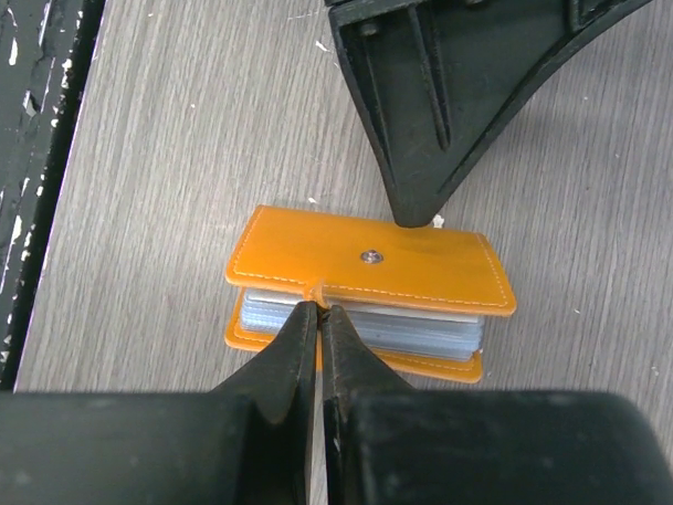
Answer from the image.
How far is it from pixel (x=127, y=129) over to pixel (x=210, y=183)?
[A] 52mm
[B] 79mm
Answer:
A
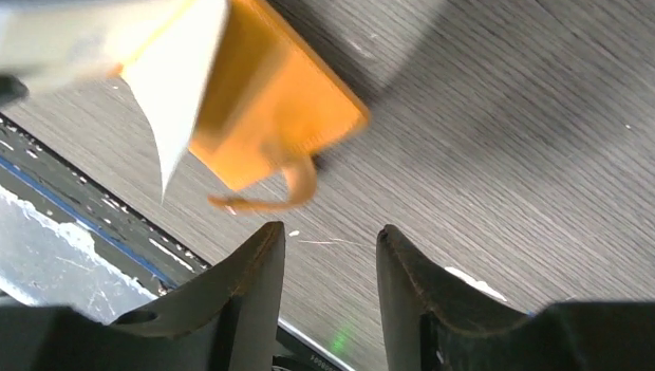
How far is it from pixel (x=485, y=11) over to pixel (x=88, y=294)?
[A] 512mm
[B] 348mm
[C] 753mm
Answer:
A
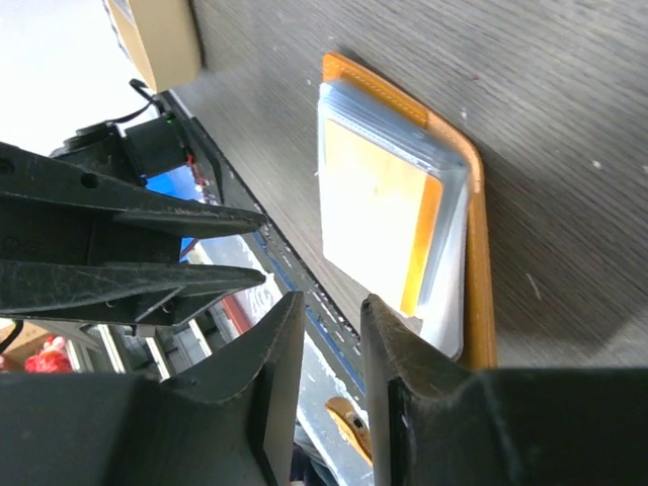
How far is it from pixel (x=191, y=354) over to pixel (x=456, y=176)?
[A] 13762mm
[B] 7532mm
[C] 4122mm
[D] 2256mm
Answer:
C
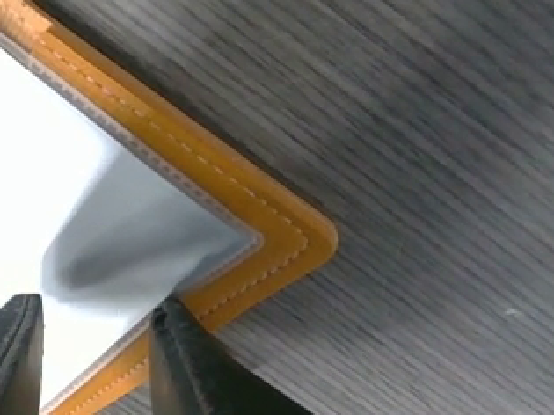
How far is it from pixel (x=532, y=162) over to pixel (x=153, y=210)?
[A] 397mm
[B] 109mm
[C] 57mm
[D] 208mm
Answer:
C
